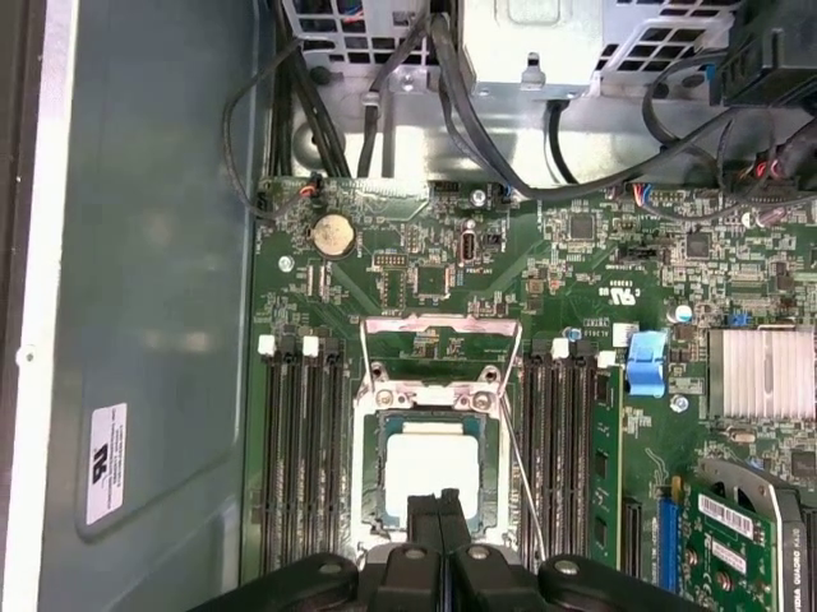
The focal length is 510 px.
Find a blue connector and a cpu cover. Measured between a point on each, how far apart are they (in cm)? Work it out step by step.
Blue connector: pixel (647, 361), depth ≈ 24.3 cm
Cpu cover: pixel (492, 399), depth ≈ 24.1 cm
Gap across the image ≈ 7.8 cm
Depth gap = 24.3 - 24.1 = 0.2 cm
Straight-line distance = sqrt(gap across the image^2 + depth gap^2) = sqrt(7.8^2 + 0.2^2) = 7.8 cm
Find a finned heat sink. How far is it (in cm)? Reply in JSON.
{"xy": [765, 372], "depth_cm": 23.7}
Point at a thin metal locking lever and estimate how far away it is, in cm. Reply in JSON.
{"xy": [524, 478], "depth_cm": 23.5}
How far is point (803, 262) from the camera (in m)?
0.249
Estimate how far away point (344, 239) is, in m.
0.245
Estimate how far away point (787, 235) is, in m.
0.250
